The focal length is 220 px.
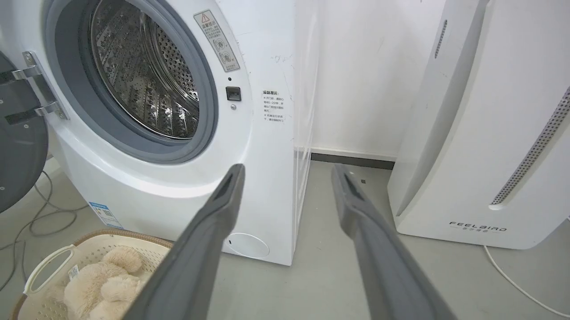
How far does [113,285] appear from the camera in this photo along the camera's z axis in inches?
16.72

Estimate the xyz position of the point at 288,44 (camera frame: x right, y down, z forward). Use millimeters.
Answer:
(5, -140, 266)

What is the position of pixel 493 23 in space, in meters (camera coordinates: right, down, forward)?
(0.333, -0.215, 0.329)

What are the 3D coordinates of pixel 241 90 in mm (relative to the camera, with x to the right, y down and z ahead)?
(-65, -104, 334)

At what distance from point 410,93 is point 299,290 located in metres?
0.701

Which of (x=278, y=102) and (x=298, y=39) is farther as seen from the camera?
(x=278, y=102)

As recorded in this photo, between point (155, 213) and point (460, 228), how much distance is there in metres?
0.825

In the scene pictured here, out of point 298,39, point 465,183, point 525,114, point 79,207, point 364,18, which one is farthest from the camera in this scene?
point 79,207

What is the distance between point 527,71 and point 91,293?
36.30 inches

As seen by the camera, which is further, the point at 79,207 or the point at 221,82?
the point at 79,207

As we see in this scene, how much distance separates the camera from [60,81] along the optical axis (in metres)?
0.402

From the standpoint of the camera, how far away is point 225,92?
13.52 inches

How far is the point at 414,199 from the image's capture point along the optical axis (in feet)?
1.903

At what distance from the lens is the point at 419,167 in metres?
0.554

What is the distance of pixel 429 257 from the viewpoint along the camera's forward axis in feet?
2.015

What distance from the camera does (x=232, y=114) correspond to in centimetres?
36.3

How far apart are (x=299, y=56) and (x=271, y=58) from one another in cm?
4.2

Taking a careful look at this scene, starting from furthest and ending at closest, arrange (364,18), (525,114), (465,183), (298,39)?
(364,18)
(465,183)
(525,114)
(298,39)

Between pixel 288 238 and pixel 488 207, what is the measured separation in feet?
1.629

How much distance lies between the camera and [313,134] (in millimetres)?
919

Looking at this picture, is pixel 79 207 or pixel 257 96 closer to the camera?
pixel 257 96

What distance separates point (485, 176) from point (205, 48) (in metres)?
0.613

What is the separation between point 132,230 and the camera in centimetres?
66.1
